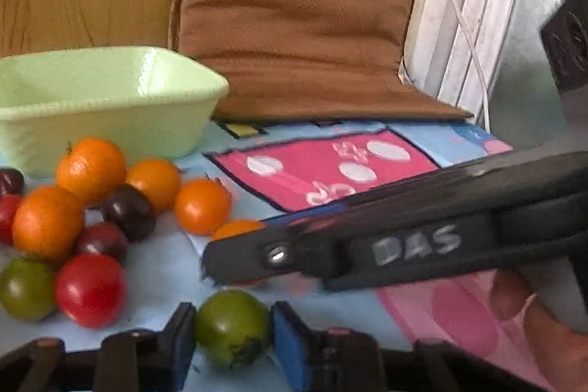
Prompt: Looking at the picture, is the brown cushion at x=293, y=6 down or up from the orange tomato at x=202, y=206? Just say which.
Response: Up.

Prompt: Going from the orange tomato at x=202, y=206 to the pale green basket at x=151, y=101, what are the camera-frame left/right, up/down and forward/back distances?
Response: 3.3 cm left, then 6.3 cm up, then 2.8 cm forward.

Prompt: Left or right: which way does the pale green basket at x=151, y=101 travel to reach the brown cushion at x=293, y=6 in this shot?
Response: Right.

Prompt: In the frame, which way do you look from the green tomato at x=230, y=322 to find the pale green basket at x=151, y=101: down or up?
Response: Up.

